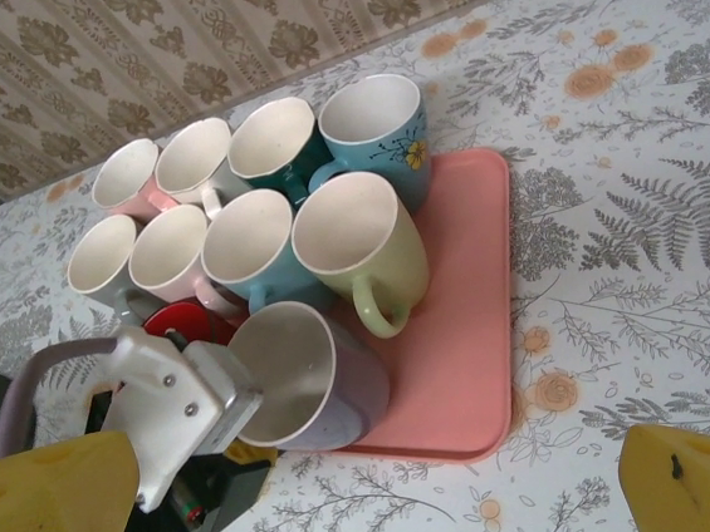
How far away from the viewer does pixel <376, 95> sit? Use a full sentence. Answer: The z-distance from the camera to pixel <376, 95> is 40.1 cm.
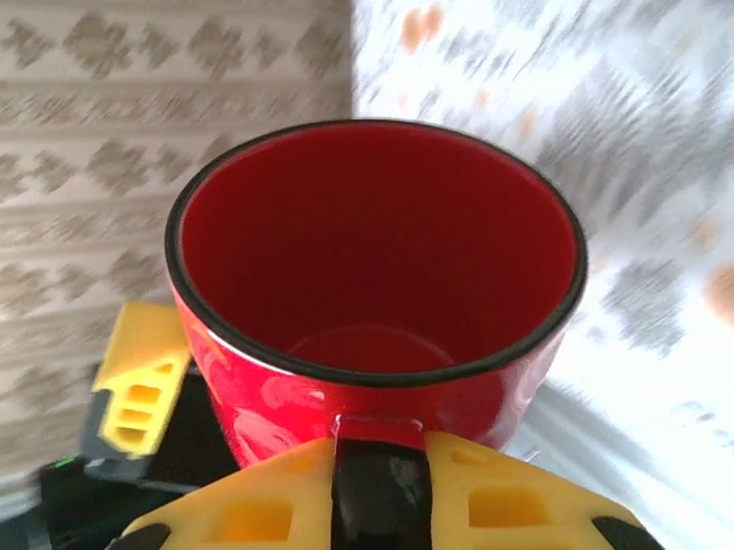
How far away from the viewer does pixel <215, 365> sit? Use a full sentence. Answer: The z-distance from the camera to pixel <215, 365> is 9.6 cm.
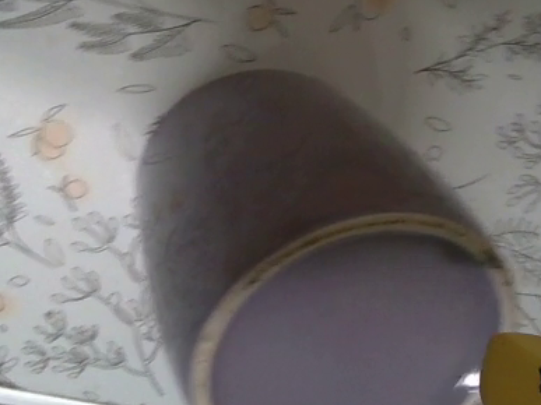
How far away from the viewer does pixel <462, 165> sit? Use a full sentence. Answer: The z-distance from the camera to pixel <462, 165> is 21.4 cm.
